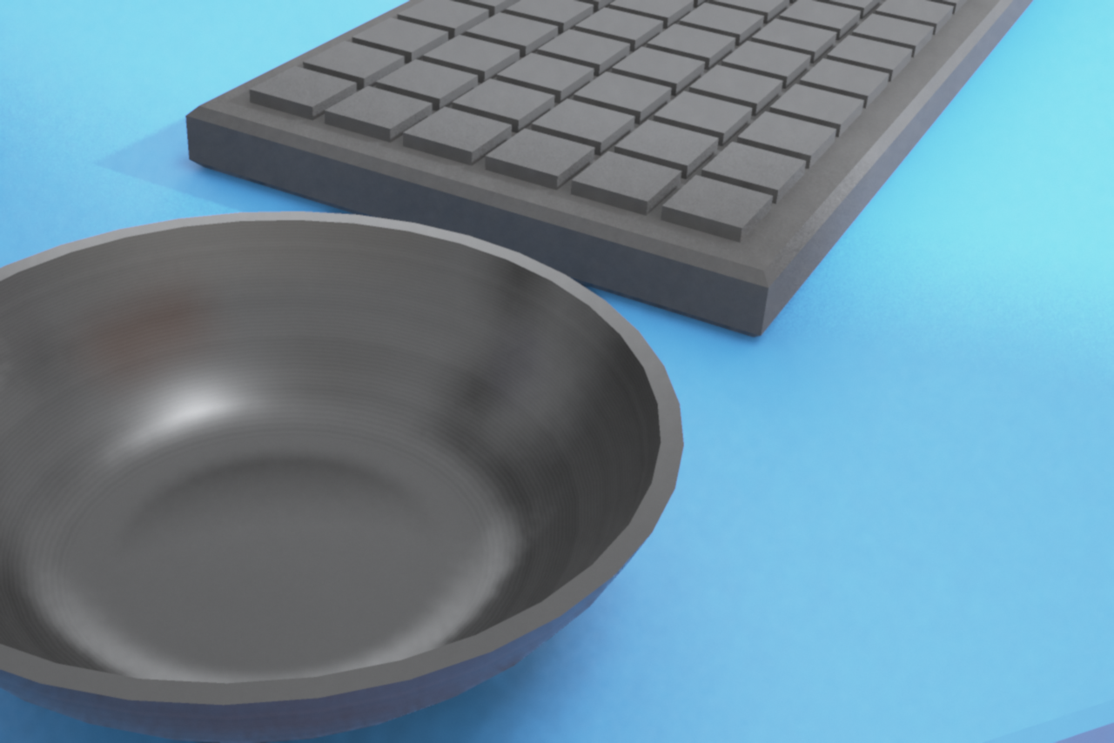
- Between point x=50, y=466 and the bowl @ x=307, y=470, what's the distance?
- About 3.7 cm, straight-line.
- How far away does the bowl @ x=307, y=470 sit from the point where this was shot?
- Depth: 22.4 cm.
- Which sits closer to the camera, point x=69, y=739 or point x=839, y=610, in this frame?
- Pretty sure it's point x=69, y=739.
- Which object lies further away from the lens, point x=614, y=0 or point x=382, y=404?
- Point x=614, y=0, it's more distant.
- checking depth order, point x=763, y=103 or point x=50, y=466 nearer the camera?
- Looks like point x=50, y=466.
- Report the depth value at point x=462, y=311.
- That's 23.2 cm.
